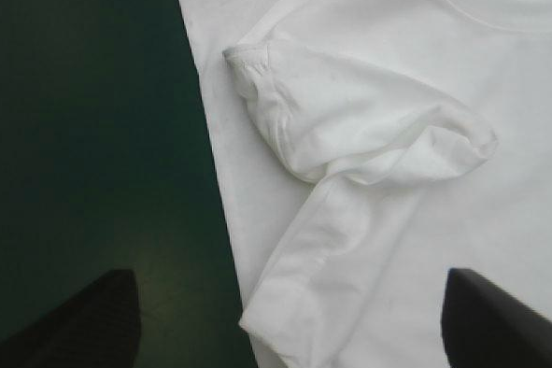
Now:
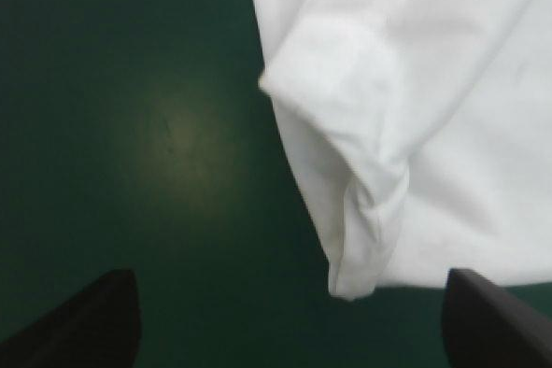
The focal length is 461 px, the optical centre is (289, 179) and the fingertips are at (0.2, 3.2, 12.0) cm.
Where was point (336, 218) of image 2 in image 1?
out of view
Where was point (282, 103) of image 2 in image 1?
[253, 336]
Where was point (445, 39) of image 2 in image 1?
[341, 293]
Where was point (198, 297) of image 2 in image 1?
out of view
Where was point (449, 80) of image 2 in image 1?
[346, 317]
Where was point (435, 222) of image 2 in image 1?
out of view
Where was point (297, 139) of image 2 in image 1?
[262, 350]
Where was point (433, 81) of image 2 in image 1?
[338, 317]
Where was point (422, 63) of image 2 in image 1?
[331, 306]
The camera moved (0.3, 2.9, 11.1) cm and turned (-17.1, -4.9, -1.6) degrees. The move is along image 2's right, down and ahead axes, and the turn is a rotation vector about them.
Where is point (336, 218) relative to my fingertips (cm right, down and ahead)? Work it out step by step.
Match in image 1: out of view, so can't triangulate
Estimated depth ≈ 17.2 cm
Right of the camera = (x − centre x) × depth / focal length = (336 − 289) × 17.2 / 461 = 1.8 cm
Down from the camera = (y − centre y) × depth / focal length = (218 − 179) × 17.2 / 461 = 1.5 cm
Offset = (right, down, depth) − fingertips = (1.8, 1.5, 17.2) − (0.2, 3.2, 12.0) = (1.6, -1.7, 5.2) cm
If I closed now, would that point be between the fingertips? no
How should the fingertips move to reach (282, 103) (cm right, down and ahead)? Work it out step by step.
Match in image 1: (253, 336)
Lens distortion: small
Without the rotation = (253, 336) rotated by (17.1, 4.9, 1.6) degrees = (291, 192)
Shift in y = 192 − 103 = 89 px
Pixels from centre = 192 − 179 = 13 px
Depth = (focal length × move down − pixels from centre × move ahead) / shift = (461 × 2.9 − 13 × 11.1) / 89 = (1336.9 − 144.3) / 89 = 1192.6 / 89 = 13.4 cm
Right of the camera = (x − centre x) × depth / focal length = (282 − 289) × 13.4 / 461 = -0.2 cm
Down from the camera = (y − centre y) × depth / focal length = (103 − 179) × 13.4 / 461 = -2.2 cm
Offset = (right, down, depth) − fingertips = (-0.2, -2.2, 13.4) − (0.2, 3.2, 12.0) = (-0.4, -5.4, 1.4) cm
If I closed now, would that point be between the fingertips? no
